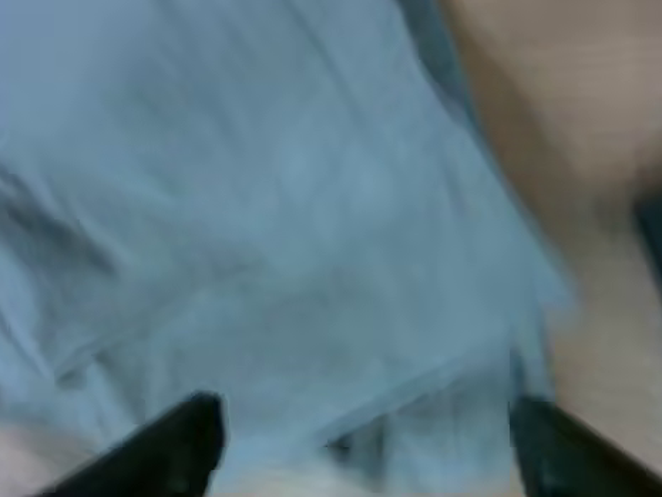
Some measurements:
When point x=429, y=24 and point x=59, y=178 are compared by camera distance, the farther is point x=59, y=178.
A straight line from point x=598, y=269 to point x=120, y=153 would be 8.8 inches long.
The estimated depth of point x=228, y=36 from the camera is 7.5 inches.
